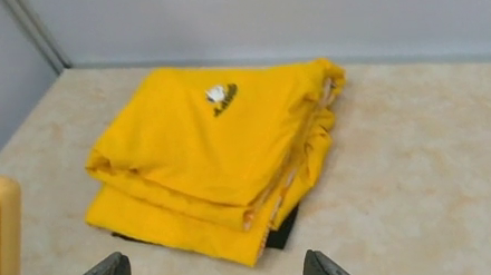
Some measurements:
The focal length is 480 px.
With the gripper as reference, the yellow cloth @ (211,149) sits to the left.
